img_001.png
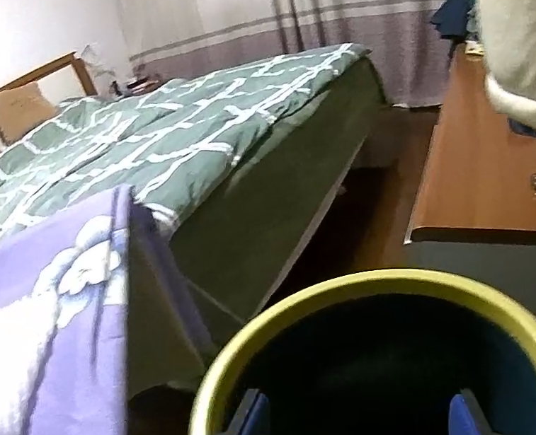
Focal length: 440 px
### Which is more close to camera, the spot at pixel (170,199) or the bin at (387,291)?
the bin at (387,291)

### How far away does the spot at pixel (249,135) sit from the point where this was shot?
1170mm

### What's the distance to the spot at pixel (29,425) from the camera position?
222mm

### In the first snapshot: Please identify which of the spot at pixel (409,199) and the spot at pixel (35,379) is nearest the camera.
the spot at pixel (35,379)

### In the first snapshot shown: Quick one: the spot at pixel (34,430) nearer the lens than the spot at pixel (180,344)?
yes

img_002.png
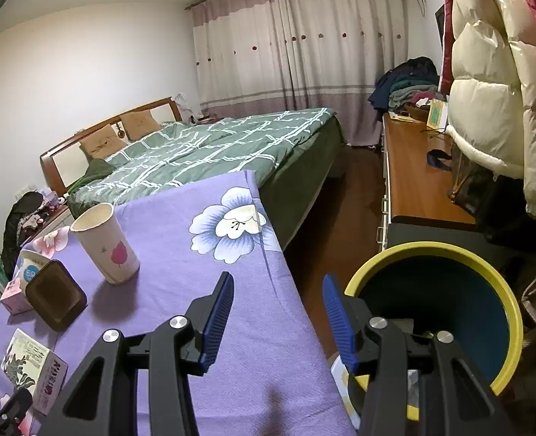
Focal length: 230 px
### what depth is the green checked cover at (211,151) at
1326mm

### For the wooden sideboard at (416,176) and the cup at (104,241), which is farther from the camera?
the wooden sideboard

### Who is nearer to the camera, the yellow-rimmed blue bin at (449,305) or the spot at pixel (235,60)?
the yellow-rimmed blue bin at (449,305)

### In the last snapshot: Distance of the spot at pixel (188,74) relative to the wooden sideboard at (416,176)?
3407mm

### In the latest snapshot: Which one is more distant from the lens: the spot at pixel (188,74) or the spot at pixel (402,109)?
the spot at pixel (188,74)

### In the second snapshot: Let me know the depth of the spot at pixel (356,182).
2034mm

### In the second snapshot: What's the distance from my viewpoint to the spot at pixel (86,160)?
1769mm

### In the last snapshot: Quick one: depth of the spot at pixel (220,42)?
2583mm

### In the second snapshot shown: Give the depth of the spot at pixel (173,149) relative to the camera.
1615mm

